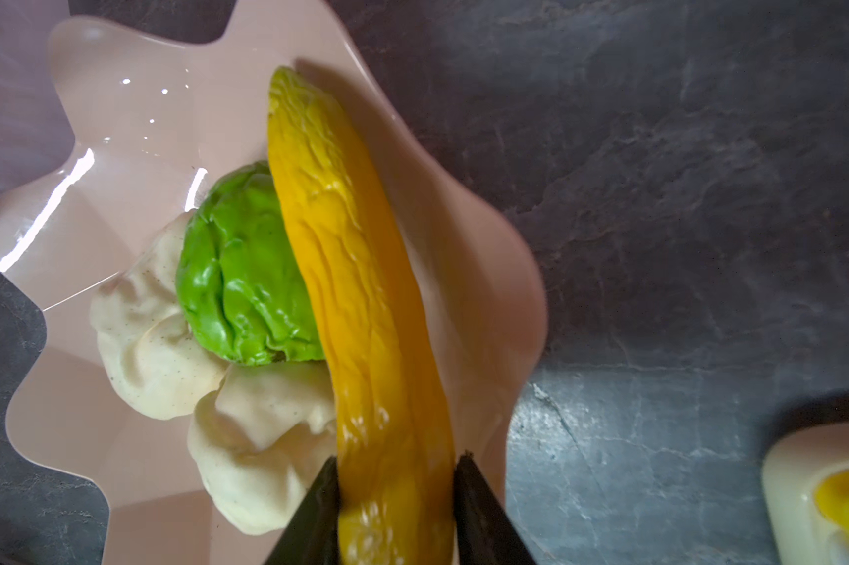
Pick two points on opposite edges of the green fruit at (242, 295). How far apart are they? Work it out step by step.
Physical size ≈ 5.5 cm
Edges: (210, 190), (264, 365)
Apparent size = √((264 - 210)² + (365 - 190)²) = 183 px
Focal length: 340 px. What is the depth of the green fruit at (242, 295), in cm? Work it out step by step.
Distance = focal length · physical size / apparent size = 340 · 5.5 / 183 = 10.2 cm
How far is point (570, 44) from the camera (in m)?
0.126
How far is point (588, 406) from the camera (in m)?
0.139
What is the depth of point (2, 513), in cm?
33.8
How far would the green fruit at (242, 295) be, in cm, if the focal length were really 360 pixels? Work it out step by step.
Distance = focal length · physical size / apparent size = 360 · 5.5 / 183 = 10.8 cm
